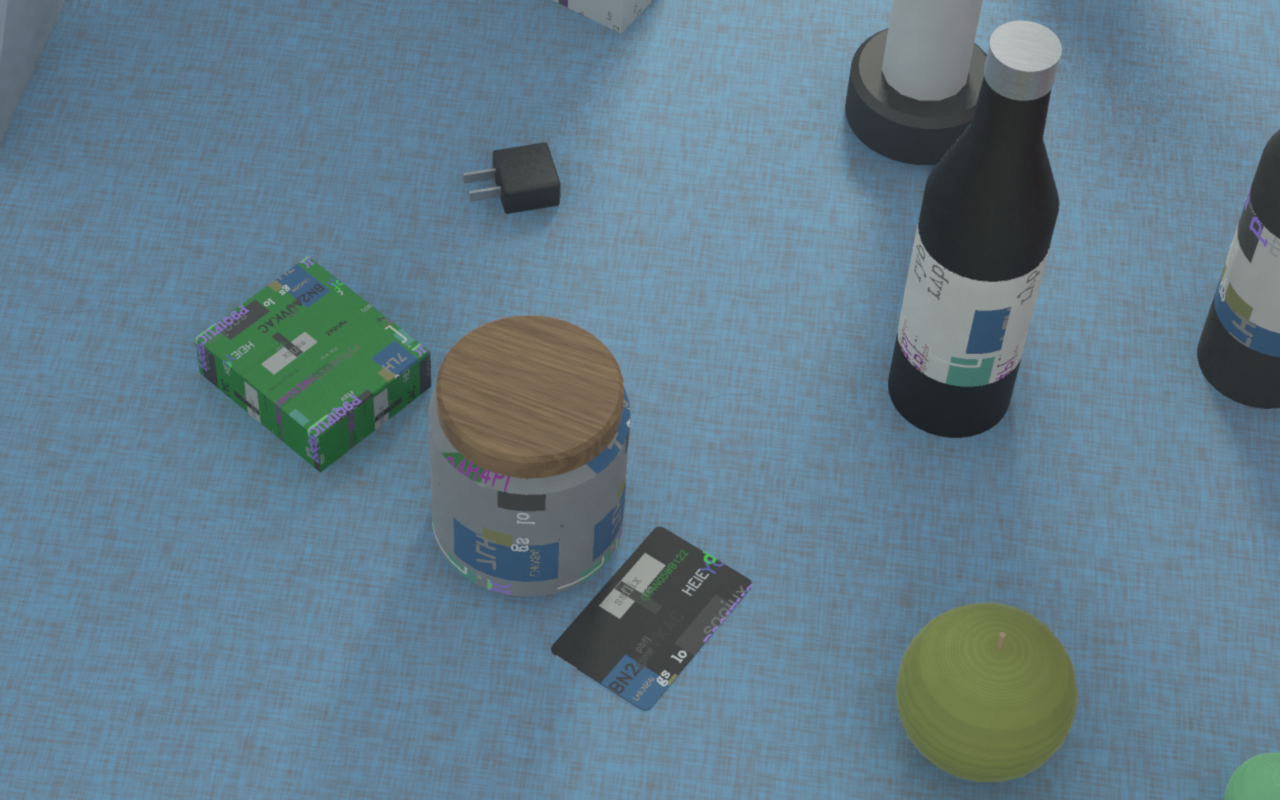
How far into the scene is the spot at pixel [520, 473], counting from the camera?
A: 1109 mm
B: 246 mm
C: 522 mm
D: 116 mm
A
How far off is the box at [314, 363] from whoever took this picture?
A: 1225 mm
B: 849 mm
A
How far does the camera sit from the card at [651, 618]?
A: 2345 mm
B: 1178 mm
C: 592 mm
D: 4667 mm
B
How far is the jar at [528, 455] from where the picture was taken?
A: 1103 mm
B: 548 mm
A
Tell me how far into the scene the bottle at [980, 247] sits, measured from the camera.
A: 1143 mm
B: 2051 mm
A
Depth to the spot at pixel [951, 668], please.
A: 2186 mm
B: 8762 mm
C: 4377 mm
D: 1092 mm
D
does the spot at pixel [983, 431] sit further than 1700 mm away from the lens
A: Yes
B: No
B
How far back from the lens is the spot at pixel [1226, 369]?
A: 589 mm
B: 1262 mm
B
